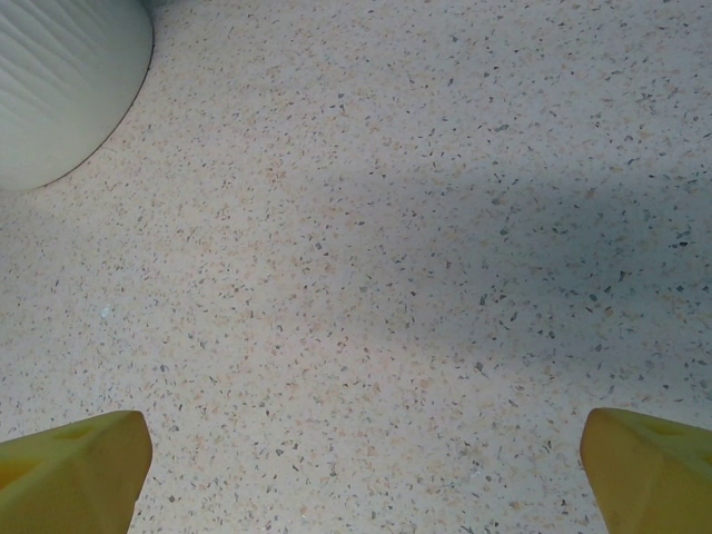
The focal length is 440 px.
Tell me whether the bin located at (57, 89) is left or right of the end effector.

left

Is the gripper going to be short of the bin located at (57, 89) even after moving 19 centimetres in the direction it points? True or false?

true

